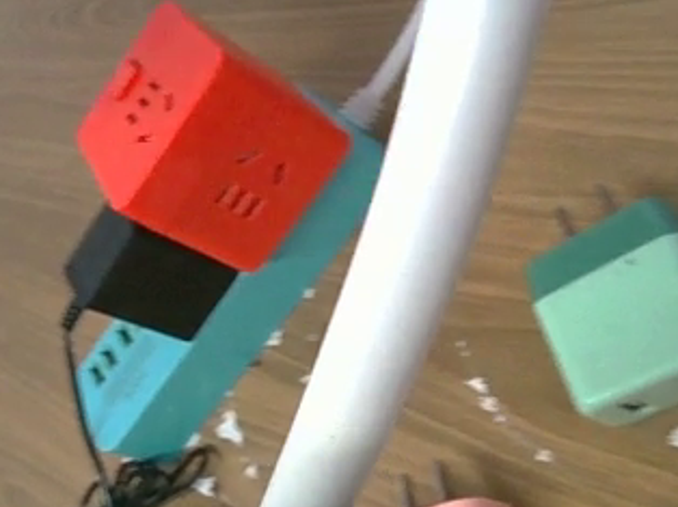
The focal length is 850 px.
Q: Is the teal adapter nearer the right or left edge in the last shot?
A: right
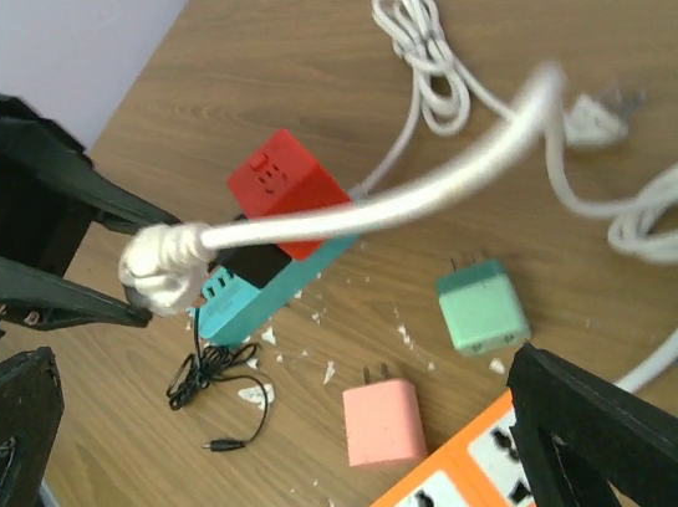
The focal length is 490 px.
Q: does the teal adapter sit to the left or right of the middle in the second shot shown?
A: right
